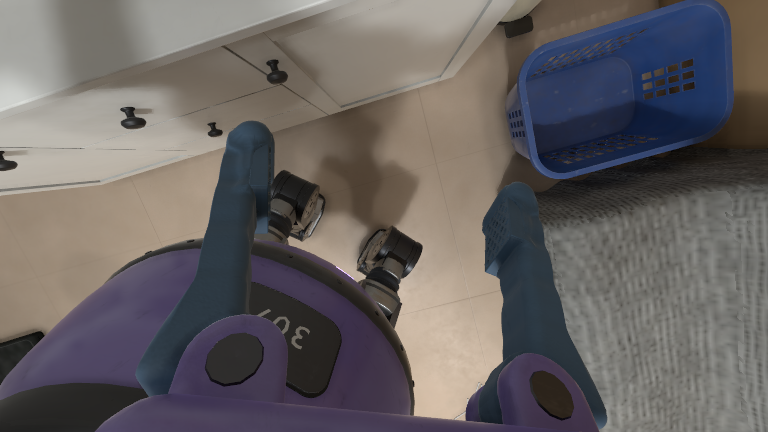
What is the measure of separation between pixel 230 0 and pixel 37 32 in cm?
23.1

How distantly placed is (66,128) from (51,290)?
4.314ft

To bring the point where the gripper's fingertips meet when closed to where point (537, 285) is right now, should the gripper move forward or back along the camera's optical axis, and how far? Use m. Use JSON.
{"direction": "back", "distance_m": 0.044}

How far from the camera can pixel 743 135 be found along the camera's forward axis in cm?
88.1

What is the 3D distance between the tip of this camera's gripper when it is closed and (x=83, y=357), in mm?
240

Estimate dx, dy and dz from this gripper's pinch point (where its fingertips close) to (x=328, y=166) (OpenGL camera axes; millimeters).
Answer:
(-223, 180, -1019)

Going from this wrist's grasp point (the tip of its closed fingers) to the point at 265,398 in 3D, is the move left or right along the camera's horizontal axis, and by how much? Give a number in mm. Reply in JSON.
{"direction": "left", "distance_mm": 22}

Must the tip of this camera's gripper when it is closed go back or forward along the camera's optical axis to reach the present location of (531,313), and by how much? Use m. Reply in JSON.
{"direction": "back", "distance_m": 0.052}

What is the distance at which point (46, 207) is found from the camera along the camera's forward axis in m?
1.21

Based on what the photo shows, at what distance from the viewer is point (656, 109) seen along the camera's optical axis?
101.4 centimetres

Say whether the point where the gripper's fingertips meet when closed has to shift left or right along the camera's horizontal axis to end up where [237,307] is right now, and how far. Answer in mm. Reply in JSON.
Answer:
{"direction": "left", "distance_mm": 34}

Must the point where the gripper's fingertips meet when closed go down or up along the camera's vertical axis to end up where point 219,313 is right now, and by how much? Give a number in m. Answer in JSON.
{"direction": "down", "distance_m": 0.037}

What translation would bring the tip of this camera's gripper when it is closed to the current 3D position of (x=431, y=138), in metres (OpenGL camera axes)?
(0.182, 0.283, -0.990)

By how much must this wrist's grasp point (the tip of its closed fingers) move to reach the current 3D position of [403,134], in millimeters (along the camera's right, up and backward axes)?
(73, 298, -989)

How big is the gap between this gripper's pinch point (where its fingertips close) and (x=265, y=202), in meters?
0.06

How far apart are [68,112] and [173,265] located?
0.37 metres

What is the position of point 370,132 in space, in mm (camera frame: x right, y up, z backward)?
(-52, 323, -1124)

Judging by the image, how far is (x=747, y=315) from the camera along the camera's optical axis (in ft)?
2.43

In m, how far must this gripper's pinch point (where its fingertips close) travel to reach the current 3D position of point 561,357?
0.09

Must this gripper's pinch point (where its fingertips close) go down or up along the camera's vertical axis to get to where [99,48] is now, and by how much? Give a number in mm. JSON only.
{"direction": "up", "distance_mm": 178}
